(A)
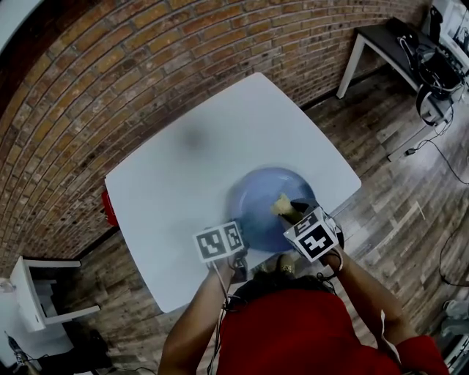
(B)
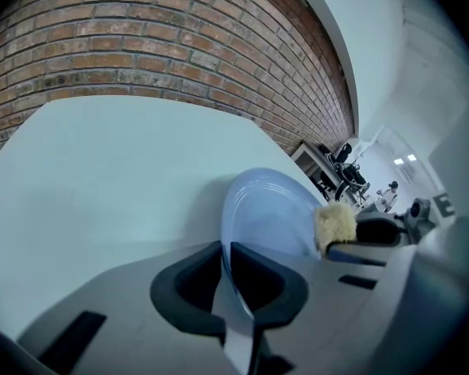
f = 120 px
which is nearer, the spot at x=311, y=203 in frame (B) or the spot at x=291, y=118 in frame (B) spot at x=311, y=203 in frame (B)
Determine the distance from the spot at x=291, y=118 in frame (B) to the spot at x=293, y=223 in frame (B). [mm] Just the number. 914
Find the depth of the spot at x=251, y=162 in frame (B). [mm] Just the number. 289
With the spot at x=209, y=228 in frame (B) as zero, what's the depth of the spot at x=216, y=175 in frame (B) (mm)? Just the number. 63
